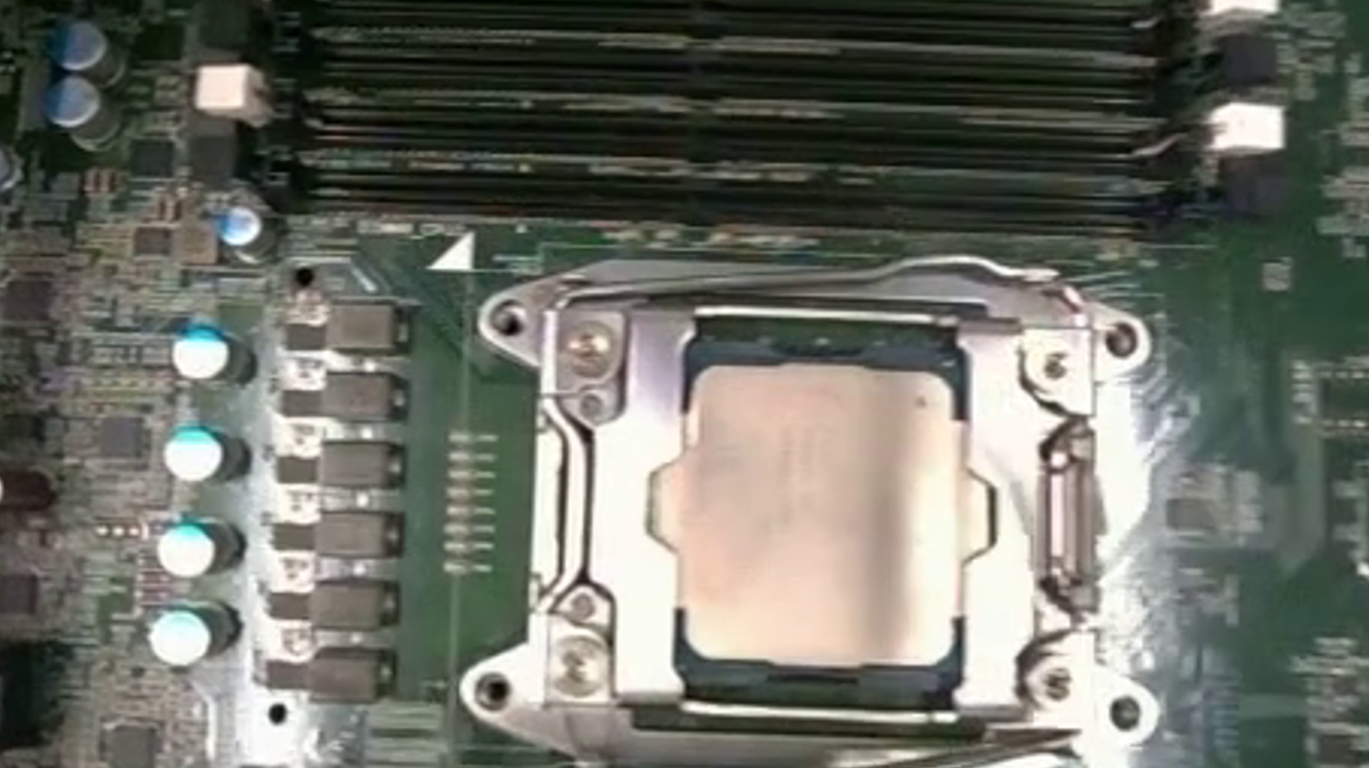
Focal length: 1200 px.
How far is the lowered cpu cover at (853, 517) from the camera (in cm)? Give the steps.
Real size ~ 8.4 cm
Endpoints: (532, 526), (1103, 511)
Apparent size = sqrt((1103 - 532)**2 + (526 - 511)**2) = 571 px
Depth = focal length * real size / apparent size = 1200 * 8.4 / 571 = 17.7 cm
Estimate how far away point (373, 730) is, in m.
0.177
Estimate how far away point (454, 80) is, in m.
0.185
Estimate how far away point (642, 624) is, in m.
0.173
